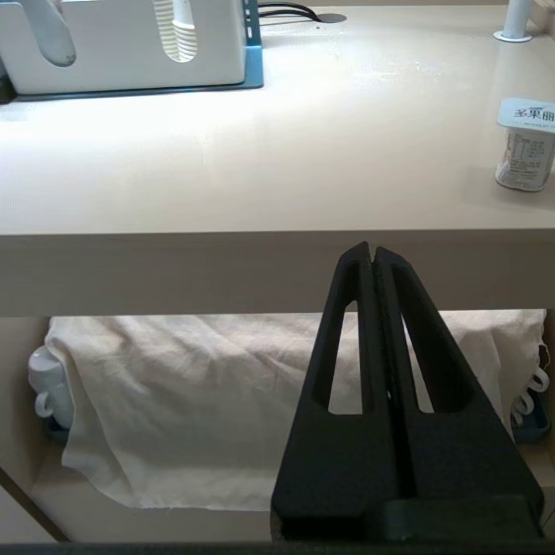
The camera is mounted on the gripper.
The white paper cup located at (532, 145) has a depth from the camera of 41.4 centimetres.
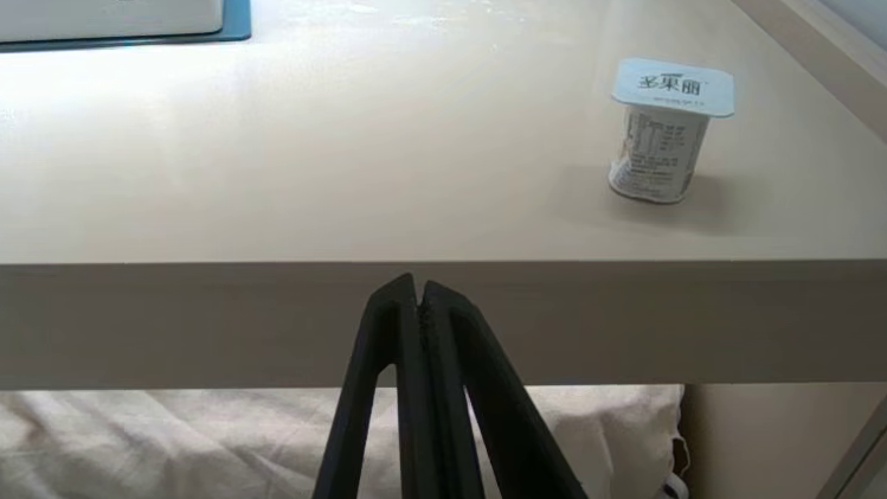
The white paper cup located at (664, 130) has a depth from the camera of 41.3 centimetres.
